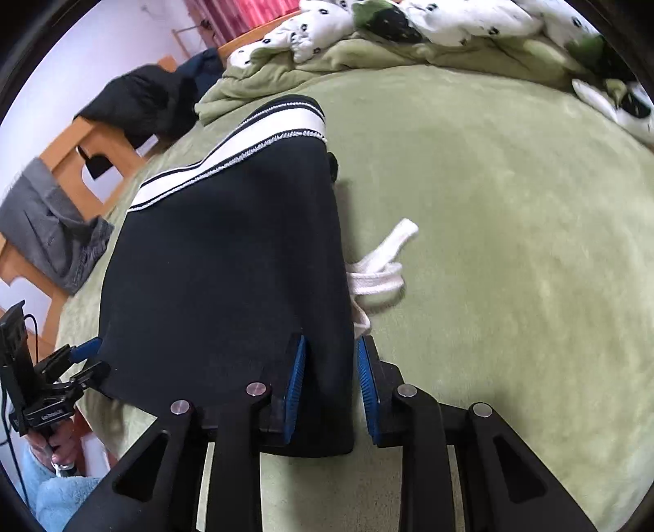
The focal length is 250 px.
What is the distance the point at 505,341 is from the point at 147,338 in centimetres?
23.6

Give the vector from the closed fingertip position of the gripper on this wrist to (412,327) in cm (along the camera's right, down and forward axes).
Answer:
(4.4, -0.9, 0.6)

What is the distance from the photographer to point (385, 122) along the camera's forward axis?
27.2 cm

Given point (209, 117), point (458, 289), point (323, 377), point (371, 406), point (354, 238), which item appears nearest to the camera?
point (371, 406)

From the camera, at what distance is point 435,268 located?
5.90 inches

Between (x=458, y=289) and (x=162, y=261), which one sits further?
(x=162, y=261)

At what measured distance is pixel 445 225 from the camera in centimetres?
16.4

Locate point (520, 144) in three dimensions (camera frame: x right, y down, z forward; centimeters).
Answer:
(20.6, -14.6, 18.7)

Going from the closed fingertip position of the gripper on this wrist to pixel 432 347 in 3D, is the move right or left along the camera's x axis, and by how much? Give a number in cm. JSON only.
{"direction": "right", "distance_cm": 5.3}

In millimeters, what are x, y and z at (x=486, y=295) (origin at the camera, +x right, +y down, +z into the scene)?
(91, 10, 129)

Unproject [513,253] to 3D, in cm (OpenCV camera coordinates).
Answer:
(12.0, -1.7, 13.5)

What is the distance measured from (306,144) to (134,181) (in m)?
0.855

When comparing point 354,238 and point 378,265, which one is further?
point 354,238

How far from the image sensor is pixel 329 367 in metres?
0.111

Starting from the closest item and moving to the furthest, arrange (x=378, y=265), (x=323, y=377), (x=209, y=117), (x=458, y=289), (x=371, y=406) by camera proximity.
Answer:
(x=371, y=406), (x=323, y=377), (x=458, y=289), (x=378, y=265), (x=209, y=117)

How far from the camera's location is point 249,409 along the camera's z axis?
0.217ft

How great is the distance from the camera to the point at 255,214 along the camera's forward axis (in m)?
0.160

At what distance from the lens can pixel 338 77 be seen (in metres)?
0.467

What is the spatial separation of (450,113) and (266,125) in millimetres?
244

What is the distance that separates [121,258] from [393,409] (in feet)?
0.893

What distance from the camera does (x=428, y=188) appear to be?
18.9 cm

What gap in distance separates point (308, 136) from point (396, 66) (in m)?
0.532

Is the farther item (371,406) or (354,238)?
(354,238)

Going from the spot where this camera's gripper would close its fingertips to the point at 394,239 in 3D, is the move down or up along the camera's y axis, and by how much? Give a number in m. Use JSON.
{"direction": "up", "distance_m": 0.063}

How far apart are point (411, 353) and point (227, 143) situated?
0.698ft

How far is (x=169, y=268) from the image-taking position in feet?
0.555

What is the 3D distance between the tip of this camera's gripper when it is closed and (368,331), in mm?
24
